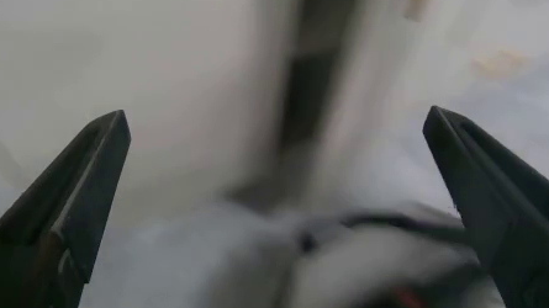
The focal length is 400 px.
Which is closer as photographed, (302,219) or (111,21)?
(111,21)

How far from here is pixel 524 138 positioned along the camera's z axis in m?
1.055

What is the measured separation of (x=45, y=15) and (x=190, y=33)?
15.6cm

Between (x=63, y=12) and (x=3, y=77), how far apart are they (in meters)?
0.088

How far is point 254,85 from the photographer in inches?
23.26

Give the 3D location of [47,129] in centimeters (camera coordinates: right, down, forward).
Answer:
(-26.4, -2.8, 44.6)

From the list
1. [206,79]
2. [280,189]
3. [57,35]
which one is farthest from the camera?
[280,189]

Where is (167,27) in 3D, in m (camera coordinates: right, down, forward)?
(-0.118, -0.139, 0.428)

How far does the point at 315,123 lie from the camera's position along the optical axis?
2.573 feet

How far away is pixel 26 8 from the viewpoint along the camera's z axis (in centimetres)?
32.8

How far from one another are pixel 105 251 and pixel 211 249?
21.0 cm

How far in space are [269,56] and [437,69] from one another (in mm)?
461

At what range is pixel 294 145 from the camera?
2.669ft

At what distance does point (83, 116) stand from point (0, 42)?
0.138 m

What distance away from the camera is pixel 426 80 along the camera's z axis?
0.875 metres

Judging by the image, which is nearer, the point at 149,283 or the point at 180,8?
the point at 180,8

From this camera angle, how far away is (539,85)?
1.163m

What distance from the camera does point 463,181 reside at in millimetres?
106

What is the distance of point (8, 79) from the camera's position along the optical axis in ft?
1.213

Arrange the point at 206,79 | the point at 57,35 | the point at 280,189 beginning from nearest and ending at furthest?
the point at 57,35 → the point at 206,79 → the point at 280,189

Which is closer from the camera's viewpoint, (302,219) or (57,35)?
(57,35)

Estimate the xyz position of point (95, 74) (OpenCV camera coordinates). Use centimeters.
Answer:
(-19.7, -8.8, 42.5)
